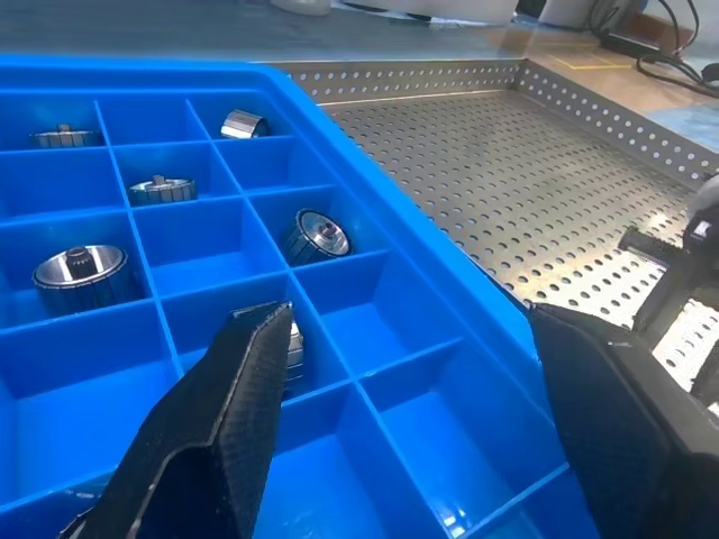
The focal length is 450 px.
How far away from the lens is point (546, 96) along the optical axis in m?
0.57

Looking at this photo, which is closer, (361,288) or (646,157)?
(361,288)

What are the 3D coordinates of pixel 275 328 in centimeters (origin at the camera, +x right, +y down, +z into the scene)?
(-1.8, 1.2, 9.4)

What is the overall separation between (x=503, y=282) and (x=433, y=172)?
5.17 inches

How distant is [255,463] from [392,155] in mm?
326

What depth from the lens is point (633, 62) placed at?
90.3 centimetres

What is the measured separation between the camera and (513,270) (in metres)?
0.28

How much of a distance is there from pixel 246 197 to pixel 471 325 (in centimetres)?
12.4

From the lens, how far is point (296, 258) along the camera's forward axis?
218 millimetres

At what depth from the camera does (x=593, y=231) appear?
1.132ft

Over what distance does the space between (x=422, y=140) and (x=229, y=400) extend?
1.228 ft

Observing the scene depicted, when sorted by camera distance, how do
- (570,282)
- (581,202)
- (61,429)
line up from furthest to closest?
(581,202) > (570,282) > (61,429)

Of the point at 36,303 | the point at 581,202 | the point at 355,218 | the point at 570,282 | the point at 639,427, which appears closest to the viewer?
the point at 639,427

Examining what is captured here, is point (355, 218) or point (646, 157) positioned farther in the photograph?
point (646, 157)

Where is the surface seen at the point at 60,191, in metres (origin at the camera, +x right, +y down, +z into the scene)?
(-0.152, -0.041, 0.219)

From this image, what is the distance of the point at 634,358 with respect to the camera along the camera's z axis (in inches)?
2.87

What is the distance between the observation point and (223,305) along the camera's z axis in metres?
0.18

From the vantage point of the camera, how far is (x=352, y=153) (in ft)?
0.79

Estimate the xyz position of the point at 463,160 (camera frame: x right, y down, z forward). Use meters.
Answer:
(0.092, -0.102, 0.395)

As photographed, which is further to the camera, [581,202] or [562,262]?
[581,202]

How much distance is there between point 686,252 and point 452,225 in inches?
5.50

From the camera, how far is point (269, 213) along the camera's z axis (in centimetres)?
22.8

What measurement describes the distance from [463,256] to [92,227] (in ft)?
0.53
